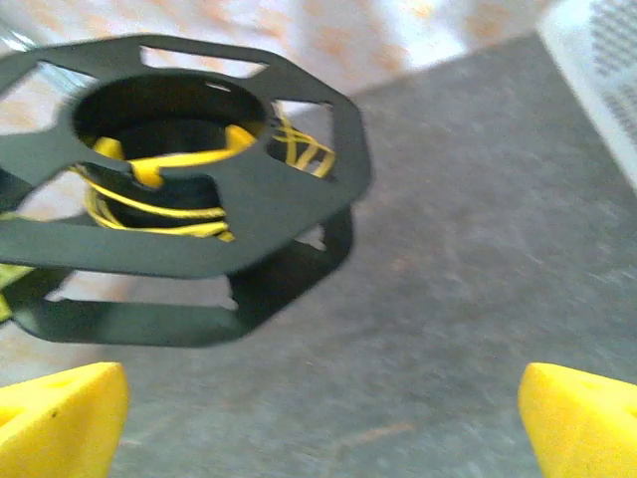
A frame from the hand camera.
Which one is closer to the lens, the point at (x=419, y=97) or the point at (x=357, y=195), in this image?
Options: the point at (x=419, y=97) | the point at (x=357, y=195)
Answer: the point at (x=357, y=195)
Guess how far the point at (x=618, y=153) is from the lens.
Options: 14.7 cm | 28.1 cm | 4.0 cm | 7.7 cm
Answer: 28.1 cm
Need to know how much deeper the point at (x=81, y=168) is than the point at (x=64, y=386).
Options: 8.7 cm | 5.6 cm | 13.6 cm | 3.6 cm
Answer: 13.6 cm
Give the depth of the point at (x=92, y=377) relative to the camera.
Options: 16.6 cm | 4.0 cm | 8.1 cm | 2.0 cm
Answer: 8.1 cm
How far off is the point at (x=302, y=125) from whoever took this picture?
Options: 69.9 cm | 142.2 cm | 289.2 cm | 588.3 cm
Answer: 69.9 cm
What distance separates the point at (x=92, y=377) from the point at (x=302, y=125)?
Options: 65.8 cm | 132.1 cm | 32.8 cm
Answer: 65.8 cm
